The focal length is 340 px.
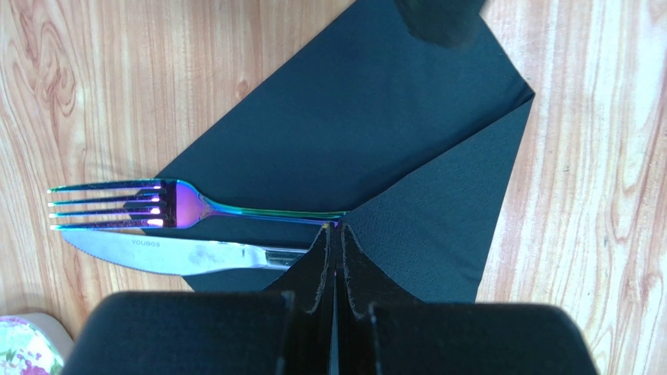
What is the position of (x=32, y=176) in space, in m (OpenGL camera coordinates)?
(-0.171, 0.008, -0.187)

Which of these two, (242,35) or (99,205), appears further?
(99,205)

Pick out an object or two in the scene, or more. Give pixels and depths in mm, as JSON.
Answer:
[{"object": "purple fork", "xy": [157, 207], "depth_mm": 177}, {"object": "black paper napkin", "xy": [352, 133], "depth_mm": 166}, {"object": "pale grey knife", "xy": [172, 254], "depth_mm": 186}]

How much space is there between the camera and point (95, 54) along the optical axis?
0.171m

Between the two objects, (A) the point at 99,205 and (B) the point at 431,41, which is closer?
(B) the point at 431,41

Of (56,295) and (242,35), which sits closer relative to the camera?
(242,35)

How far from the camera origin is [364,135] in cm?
16.6

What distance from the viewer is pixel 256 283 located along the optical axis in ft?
0.614

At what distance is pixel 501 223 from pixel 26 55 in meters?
0.259

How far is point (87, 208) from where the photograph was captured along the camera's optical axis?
187 mm

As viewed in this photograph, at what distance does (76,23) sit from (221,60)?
0.077 m

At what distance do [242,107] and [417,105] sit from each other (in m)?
0.086

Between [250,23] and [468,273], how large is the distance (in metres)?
0.165

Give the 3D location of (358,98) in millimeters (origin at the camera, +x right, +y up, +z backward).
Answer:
(10, 44, -163)

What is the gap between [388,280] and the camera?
0.086 meters

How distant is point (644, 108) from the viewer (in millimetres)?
152

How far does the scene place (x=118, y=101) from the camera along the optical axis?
0.573ft

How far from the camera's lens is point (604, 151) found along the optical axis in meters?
0.157
